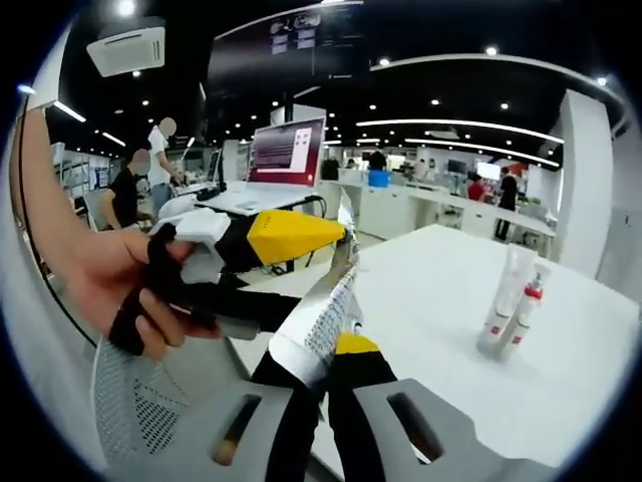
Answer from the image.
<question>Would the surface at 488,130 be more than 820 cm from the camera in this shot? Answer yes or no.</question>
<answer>No.</answer>
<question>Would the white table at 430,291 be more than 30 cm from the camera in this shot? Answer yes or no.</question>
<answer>Yes.</answer>
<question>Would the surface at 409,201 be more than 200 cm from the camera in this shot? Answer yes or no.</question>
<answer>Yes.</answer>
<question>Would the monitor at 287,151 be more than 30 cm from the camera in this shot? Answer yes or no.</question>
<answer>Yes.</answer>
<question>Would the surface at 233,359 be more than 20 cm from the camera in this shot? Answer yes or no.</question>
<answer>Yes.</answer>
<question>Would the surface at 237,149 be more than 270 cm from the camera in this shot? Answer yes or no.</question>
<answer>Yes.</answer>
